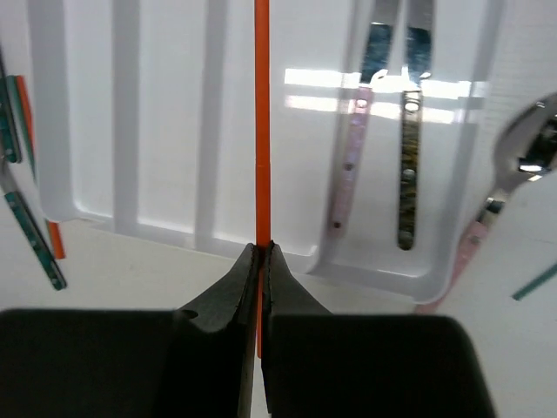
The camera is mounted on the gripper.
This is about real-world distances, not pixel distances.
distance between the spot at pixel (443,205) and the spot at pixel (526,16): 12.9 centimetres
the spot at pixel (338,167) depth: 26.0 centimetres
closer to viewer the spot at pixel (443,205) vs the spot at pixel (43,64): the spot at pixel (443,205)
